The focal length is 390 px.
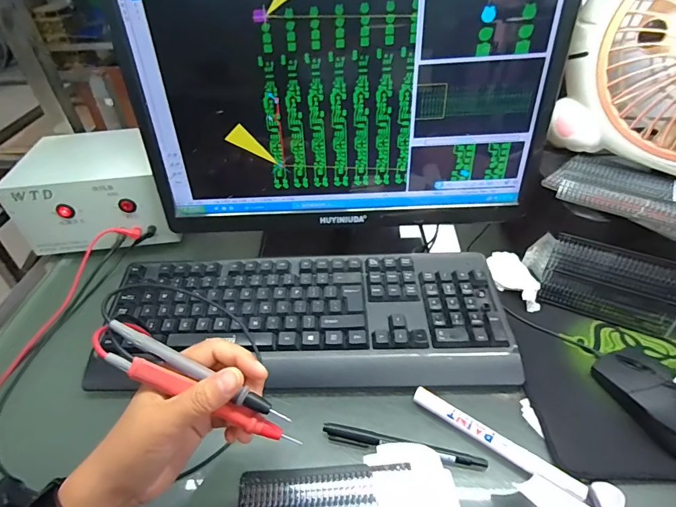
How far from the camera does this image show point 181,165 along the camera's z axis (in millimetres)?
448

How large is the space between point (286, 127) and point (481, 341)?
0.300 meters

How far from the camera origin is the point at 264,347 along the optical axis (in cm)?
39.7

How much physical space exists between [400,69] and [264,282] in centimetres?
26.7

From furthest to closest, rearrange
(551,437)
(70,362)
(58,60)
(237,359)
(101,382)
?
1. (58,60)
2. (70,362)
3. (101,382)
4. (551,437)
5. (237,359)

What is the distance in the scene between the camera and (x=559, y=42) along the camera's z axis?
38.6 cm

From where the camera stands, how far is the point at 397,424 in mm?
371

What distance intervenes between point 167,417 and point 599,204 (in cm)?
42.6

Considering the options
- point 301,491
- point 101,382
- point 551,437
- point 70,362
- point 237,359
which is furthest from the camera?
point 70,362

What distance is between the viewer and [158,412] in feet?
0.812

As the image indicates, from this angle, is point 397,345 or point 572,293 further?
point 572,293

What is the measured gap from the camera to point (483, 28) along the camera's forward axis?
0.376 m

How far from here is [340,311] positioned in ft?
1.396

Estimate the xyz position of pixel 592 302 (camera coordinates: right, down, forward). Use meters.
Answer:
(0.299, 0.058, 0.482)

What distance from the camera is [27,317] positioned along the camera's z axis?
0.472 metres

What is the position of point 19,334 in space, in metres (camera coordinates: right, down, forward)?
(-0.387, 0.098, 0.456)

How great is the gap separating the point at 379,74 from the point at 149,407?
35.6 centimetres

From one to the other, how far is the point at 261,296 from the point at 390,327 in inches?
5.71

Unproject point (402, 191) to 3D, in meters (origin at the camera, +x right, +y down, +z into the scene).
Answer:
(0.075, -0.073, 0.467)

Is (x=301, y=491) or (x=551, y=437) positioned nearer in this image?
(x=301, y=491)

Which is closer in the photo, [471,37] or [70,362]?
[471,37]

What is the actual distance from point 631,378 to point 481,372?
0.127 metres

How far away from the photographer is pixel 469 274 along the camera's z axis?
458 mm
